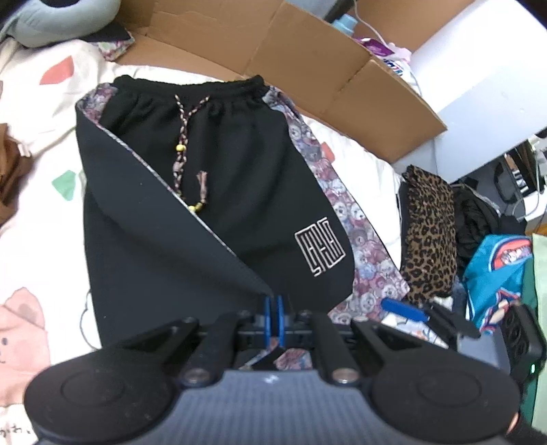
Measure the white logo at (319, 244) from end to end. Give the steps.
Physical size ~ 7.6 cm
Opposite edges: (309, 225), (331, 268)
Size in pixels = sqrt((331 - 309)**2 + (268 - 225)**2) = 48 px
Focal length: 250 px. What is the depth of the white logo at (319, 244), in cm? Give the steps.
Depth = focal length * physical size / size in pixels = 250 * 7.6 / 48 = 39.6 cm
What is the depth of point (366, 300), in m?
0.399
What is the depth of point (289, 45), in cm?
43.8
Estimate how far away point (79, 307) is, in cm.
21.9
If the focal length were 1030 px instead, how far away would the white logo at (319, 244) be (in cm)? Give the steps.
Depth = focal length * physical size / size in pixels = 1030 * 7.6 / 48 = 163.1 cm
